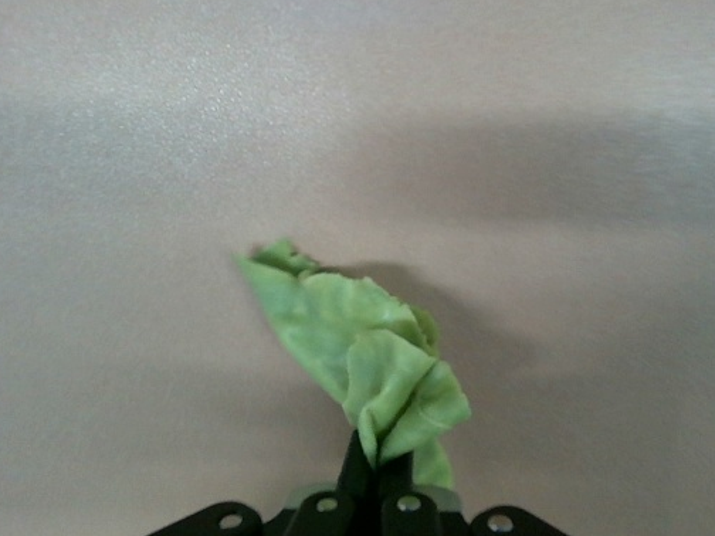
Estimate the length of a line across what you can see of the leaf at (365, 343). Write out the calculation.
Physical span ≈ 7.9 cm
Endpoints: (288, 241), (442, 446)
Apparent span = sqrt((442 - 288)^2 + (446 - 241)^2) = 256 px
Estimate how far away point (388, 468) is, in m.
0.139
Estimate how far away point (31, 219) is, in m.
0.174
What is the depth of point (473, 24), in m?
0.159
